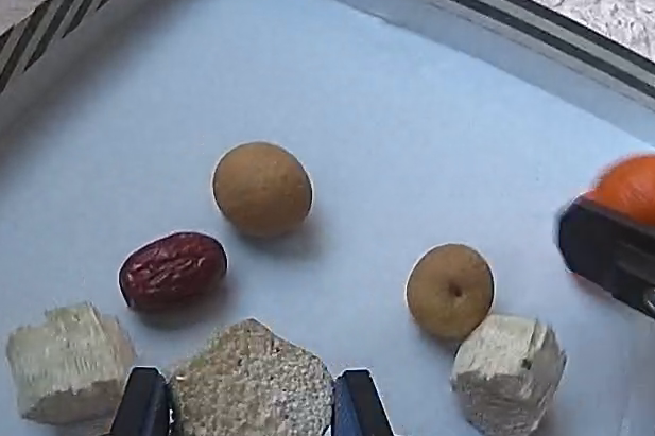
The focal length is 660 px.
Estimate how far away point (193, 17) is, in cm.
25.1
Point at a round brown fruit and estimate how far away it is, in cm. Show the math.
Position in the image: (261, 191)
Edge pixels: (234, 147), (292, 235)
Span in the image = sqrt((292 - 234)^2 + (235 - 147)^2) = 105 px
Actual span: about 2.9 cm
Distance from the camera = focal length * actual span / span in the image = 660 * 2.9 / 105 = 18.2 cm
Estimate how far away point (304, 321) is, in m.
0.18
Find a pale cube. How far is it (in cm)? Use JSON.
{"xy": [68, 358], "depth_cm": 13.4}
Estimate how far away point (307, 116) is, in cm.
22.4
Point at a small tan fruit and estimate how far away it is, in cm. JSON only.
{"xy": [449, 290], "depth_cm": 16.4}
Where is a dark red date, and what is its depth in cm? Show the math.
Position in the image: (171, 267)
Edge pixels: (123, 298), (223, 248)
Span in the image = sqrt((223 - 123)^2 + (298 - 248)^2) = 112 px
Actual span: about 2.9 cm
Distance from the camera = focal length * actual span / span in the image = 660 * 2.9 / 112 = 17.1 cm
